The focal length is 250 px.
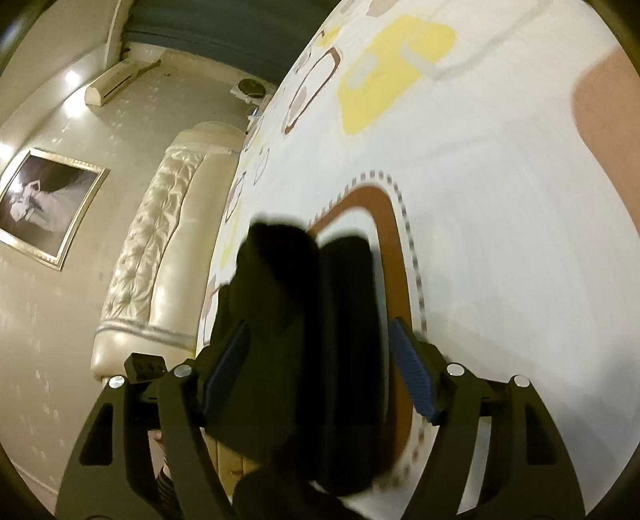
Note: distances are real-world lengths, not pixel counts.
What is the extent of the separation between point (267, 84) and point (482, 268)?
308.3 cm

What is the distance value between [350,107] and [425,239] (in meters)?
0.226

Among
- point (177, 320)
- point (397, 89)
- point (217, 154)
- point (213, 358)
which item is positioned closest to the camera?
point (213, 358)

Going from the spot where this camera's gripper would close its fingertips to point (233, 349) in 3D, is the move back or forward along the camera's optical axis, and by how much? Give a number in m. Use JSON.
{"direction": "back", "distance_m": 0.037}

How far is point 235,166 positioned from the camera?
4.952 ft

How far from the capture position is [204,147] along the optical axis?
1473mm

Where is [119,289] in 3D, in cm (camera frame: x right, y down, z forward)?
(-103.4, 15.8, 95.2)

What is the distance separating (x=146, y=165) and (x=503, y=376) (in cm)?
217.6

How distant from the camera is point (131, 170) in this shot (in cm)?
141.5

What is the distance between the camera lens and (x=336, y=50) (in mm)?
427

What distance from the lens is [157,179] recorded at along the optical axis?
131.4 cm

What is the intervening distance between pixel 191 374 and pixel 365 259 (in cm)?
12.8

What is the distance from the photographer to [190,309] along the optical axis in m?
1.030

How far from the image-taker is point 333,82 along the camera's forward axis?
36.5 centimetres

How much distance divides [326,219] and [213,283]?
85.1 cm

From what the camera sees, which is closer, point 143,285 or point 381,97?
point 381,97

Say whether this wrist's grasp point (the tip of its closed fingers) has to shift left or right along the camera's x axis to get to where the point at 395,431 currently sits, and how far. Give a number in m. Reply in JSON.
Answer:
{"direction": "right", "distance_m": 0.041}

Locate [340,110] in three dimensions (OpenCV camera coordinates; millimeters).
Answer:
(28, -204, 298)

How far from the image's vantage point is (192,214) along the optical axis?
1249mm

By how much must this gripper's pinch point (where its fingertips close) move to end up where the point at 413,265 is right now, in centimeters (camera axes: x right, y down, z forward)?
(5.4, -3.2, 0.9)

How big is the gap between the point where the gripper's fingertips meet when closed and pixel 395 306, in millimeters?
47

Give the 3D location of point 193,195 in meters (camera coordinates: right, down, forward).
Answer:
(-0.753, -0.373, 1.306)

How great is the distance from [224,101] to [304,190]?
106.05 inches

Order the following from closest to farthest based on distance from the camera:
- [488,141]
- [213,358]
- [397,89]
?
1. [213,358]
2. [488,141]
3. [397,89]

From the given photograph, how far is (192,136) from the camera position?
4.871 feet

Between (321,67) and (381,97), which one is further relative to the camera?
(321,67)
